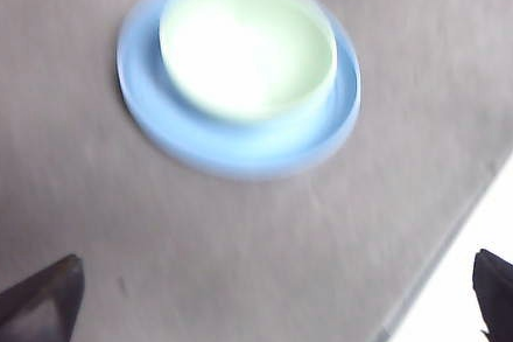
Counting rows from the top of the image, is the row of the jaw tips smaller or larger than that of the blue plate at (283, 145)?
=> Larger.
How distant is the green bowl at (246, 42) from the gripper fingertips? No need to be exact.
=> 37 centimetres.
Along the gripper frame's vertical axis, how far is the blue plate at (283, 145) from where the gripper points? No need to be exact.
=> Down: 8 centimetres.
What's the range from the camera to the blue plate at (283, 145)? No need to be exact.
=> 42 centimetres.
